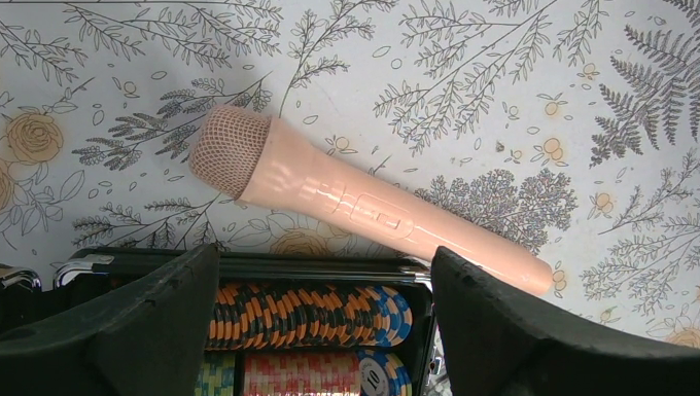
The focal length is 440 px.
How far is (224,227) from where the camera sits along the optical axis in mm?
259

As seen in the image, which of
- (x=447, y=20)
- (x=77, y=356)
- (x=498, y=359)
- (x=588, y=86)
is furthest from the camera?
(x=588, y=86)

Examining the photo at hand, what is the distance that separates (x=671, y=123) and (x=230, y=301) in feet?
1.025

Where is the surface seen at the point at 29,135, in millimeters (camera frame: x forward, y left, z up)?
(223, 169, 33)

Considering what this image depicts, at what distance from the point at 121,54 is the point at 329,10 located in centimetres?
11.3

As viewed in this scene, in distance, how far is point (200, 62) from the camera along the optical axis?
0.233 metres

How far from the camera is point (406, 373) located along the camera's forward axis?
0.267 meters

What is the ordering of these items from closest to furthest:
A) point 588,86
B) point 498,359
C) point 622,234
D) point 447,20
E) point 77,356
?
point 77,356 → point 498,359 → point 447,20 → point 588,86 → point 622,234

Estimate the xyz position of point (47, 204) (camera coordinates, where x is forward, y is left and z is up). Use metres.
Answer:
(0.233, 0.166, -0.003)

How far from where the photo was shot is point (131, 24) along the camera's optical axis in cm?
22.1

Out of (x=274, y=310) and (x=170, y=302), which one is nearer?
(x=170, y=302)

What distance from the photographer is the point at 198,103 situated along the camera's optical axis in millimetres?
238

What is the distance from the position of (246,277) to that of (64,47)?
0.492 feet

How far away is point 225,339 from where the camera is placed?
0.232 m

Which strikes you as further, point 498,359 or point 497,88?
point 497,88

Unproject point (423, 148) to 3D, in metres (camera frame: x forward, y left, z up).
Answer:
(0.275, -0.045, 0.030)

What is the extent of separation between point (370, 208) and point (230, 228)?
0.086m

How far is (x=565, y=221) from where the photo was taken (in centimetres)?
31.2

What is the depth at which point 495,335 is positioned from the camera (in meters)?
0.092

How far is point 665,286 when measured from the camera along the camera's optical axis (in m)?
0.348

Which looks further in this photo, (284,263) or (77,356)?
(284,263)

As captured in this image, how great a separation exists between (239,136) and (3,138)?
130mm

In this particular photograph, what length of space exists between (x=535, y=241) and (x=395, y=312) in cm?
12.0
